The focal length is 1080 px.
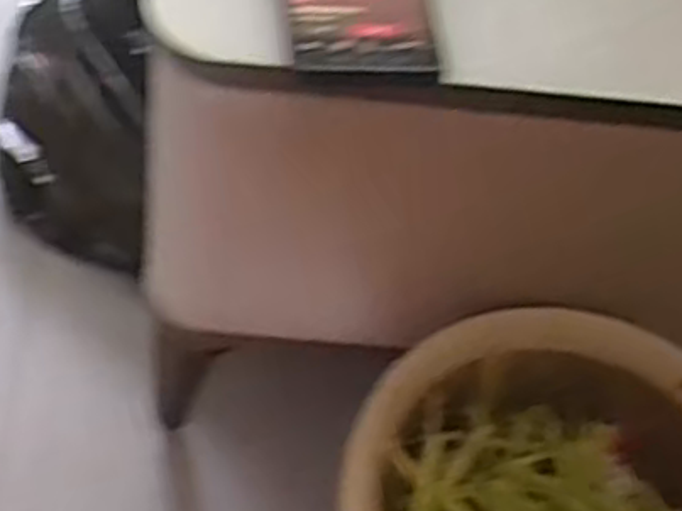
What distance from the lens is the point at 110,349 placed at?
94.9 cm

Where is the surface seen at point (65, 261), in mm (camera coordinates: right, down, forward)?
(-243, 5, 936)

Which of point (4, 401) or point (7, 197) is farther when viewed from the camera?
point (7, 197)

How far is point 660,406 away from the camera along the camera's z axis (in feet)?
2.300

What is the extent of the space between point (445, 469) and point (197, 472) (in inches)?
9.94

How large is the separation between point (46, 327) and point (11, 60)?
289 millimetres

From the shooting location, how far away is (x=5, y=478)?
2.684 feet

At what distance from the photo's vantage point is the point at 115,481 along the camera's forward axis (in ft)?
2.967

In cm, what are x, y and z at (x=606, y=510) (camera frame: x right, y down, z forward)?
(14.8, 14.3, 63.5)

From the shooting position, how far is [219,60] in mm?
509

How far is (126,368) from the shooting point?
0.954 m

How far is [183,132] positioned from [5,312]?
0.334 m

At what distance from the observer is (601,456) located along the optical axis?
684 millimetres

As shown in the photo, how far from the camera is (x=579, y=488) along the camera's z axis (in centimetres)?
64.7

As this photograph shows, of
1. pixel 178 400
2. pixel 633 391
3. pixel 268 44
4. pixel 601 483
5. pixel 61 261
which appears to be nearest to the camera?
pixel 268 44

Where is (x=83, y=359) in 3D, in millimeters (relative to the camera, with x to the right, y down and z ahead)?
(-222, 90, 919)

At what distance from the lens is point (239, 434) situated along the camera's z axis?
2.769 feet

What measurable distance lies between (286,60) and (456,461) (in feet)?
0.942

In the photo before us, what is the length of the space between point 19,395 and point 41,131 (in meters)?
0.236

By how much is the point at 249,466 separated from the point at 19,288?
0.796ft

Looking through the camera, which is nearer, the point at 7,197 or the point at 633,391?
the point at 633,391

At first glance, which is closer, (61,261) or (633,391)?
(633,391)

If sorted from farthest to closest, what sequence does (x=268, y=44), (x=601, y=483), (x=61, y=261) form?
(x=61, y=261)
(x=601, y=483)
(x=268, y=44)
